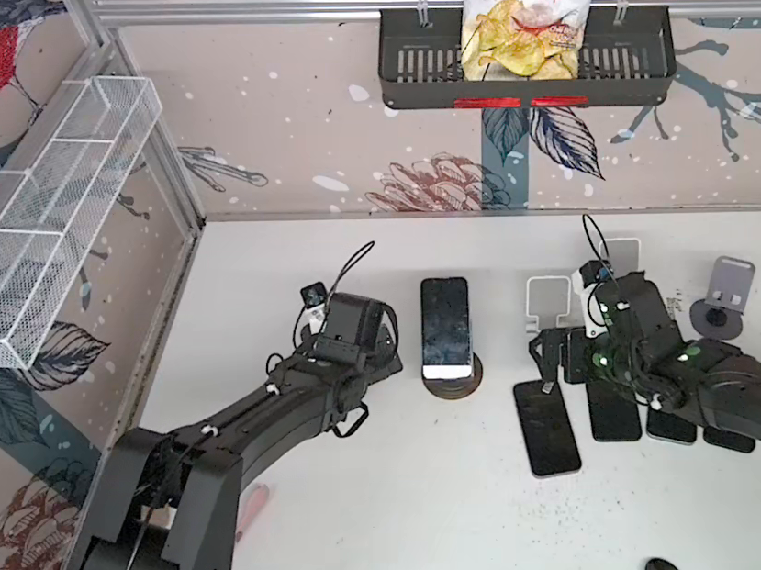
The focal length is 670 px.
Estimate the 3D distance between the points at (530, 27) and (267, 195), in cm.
61.4
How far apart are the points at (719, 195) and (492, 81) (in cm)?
57.7
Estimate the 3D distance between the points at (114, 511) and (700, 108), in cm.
101.3
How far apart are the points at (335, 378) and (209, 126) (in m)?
0.655
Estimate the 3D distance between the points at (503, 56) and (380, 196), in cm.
45.0
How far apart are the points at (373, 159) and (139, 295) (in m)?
0.468
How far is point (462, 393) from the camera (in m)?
0.995
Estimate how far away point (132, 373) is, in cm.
108.3
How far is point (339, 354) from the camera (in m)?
0.738
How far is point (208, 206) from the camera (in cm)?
126.7
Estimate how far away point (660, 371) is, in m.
0.660
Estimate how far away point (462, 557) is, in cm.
84.8
